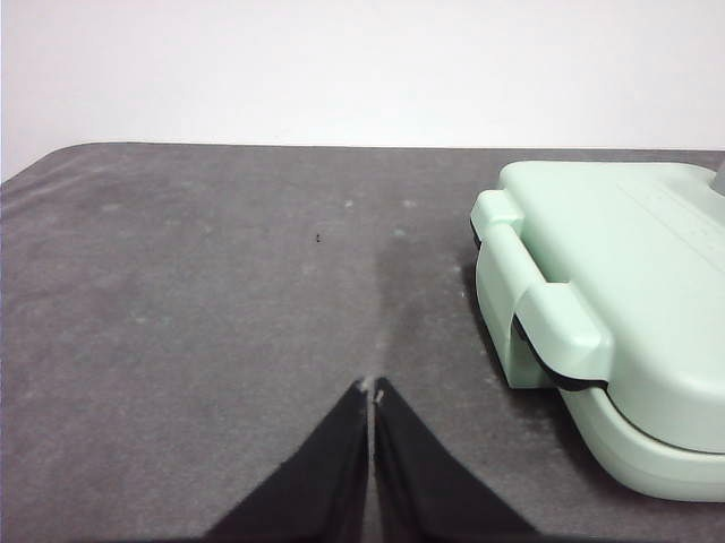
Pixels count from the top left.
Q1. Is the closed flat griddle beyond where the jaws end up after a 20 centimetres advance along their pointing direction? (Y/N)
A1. N.

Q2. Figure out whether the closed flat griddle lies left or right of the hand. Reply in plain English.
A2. right

